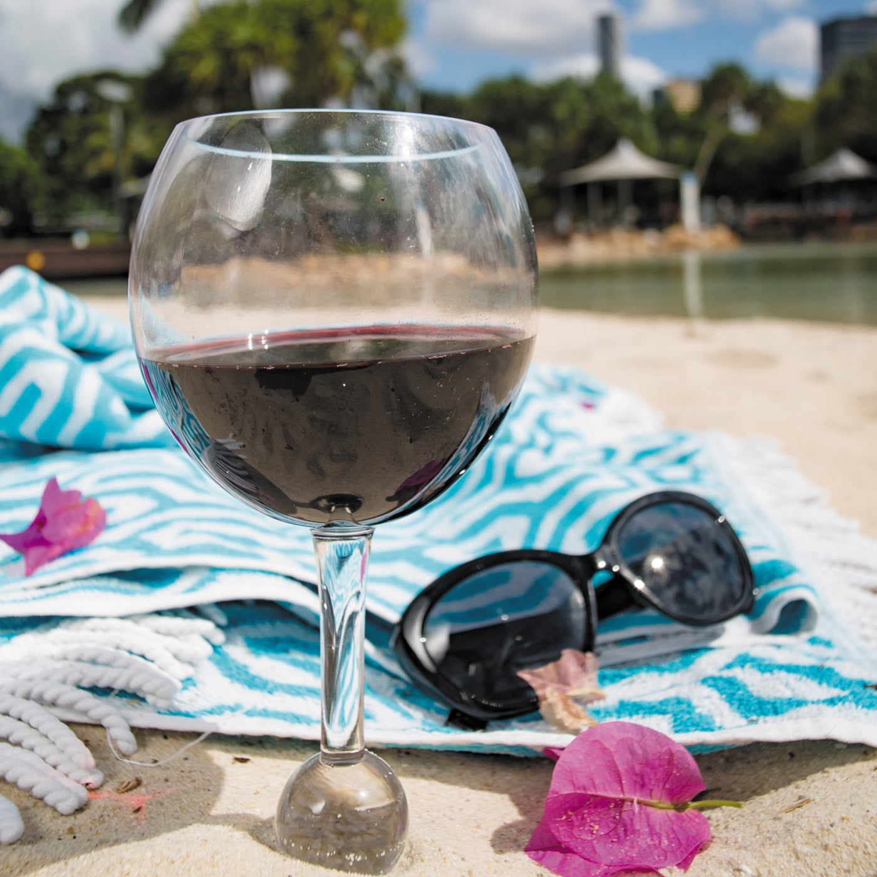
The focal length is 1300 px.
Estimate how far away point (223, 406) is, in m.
0.304
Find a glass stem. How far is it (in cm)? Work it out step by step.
Pixel: (342, 638)
Edges: (342, 527), (342, 762)
Apparent span = 762 - 527 = 235 px
True span ≈ 6.1 cm
Depth = focal length * true span / apparent span = 1300 * 6.1 / 235 = 33.7 cm
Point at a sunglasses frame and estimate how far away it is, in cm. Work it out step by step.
Pixel: (582, 580)
Edges: (403, 666), (735, 532)
Apparent span = sqrt((735 - 403)^2 + (666 - 532)^2) = 358 px
True span ≈ 12.5 cm
Depth = focal length * true span / apparent span = 1300 * 12.5 / 358 = 45.4 cm
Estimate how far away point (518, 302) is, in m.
0.321
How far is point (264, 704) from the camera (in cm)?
40.9
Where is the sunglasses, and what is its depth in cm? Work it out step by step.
Pixel: (567, 603)
Edges: (403, 666), (735, 535)
Apparent span = sqrt((735 - 403)^2 + (666 - 535)^2) = 357 px
True span ≈ 12.4 cm
Depth = focal length * true span / apparent span = 1300 * 12.4 / 357 = 45.2 cm
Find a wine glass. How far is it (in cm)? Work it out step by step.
Pixel: (334, 368)
Edges: (329, 115), (344, 867)
Apparent span = sqrt((344 - 329)^2 + (867 - 115)^2) = 752 px
True span ≈ 18.0 cm
Depth = focal length * true span / apparent span = 1300 * 18.0 / 752 = 31.1 cm
